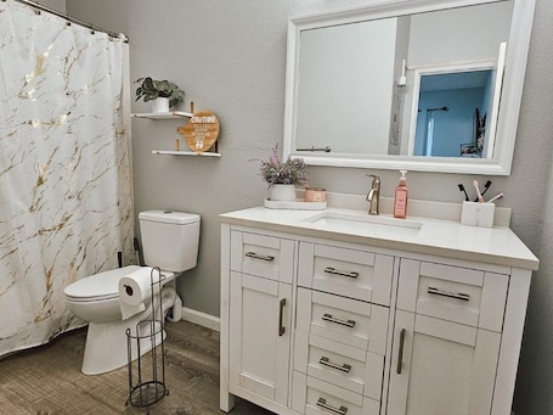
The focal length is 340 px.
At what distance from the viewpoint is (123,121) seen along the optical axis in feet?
7.83

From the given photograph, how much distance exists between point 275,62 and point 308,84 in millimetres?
233

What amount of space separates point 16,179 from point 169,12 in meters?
1.32

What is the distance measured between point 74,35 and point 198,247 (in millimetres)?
1452

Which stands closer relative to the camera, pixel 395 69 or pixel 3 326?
pixel 395 69

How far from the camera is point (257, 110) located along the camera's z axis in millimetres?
1927

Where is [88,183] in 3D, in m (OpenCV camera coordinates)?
(-1.17, -0.15, 2.20)

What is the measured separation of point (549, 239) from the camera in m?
1.18

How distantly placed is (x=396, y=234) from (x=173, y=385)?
4.38ft

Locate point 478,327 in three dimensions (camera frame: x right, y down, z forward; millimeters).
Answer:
(606, 360, 972)

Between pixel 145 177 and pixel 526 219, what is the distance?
2282mm

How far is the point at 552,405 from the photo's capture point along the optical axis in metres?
0.99

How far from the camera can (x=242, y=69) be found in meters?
1.95

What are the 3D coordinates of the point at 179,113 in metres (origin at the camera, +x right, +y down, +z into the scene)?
(-0.58, -0.57, 2.09)

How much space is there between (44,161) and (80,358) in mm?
1120

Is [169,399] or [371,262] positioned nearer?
[371,262]

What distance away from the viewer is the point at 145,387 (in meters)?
1.72

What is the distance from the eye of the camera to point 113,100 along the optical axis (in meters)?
2.29

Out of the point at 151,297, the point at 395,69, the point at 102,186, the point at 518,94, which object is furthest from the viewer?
the point at 102,186

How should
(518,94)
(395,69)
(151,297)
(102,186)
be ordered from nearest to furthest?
1. (518,94)
2. (395,69)
3. (151,297)
4. (102,186)

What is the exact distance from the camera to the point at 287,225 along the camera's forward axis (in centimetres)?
126

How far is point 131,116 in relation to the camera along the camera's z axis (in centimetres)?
230

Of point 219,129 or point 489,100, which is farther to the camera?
point 219,129
